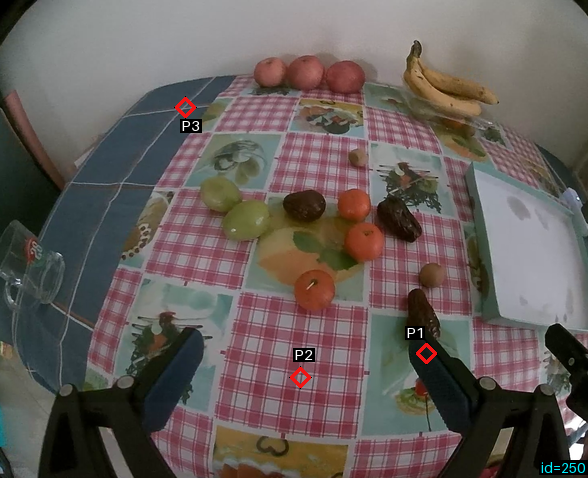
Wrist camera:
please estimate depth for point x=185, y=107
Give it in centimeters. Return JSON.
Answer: {"estimate_cm": 44.2}
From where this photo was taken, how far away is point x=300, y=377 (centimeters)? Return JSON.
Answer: {"estimate_cm": 18.9}
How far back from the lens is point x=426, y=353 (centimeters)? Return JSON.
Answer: {"estimate_cm": 8.1}
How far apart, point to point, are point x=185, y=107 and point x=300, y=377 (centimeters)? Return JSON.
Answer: {"estimate_cm": 53.2}
